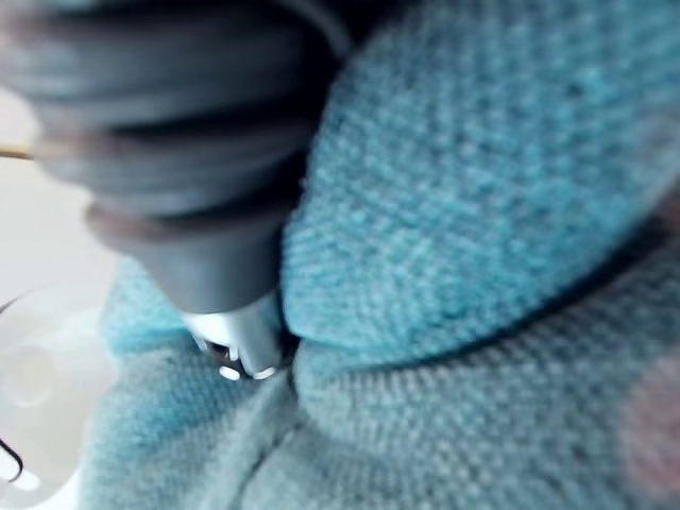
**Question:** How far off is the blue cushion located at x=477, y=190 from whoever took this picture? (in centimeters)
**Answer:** 4.7 centimeters.

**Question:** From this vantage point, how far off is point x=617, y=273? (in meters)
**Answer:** 0.050 meters.

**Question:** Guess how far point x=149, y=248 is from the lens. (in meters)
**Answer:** 0.061 meters.

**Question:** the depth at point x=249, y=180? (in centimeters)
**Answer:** 5.5 centimeters.

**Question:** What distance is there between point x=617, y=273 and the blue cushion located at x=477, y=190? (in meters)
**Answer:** 0.027 meters.

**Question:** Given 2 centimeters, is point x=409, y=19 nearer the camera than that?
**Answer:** No.

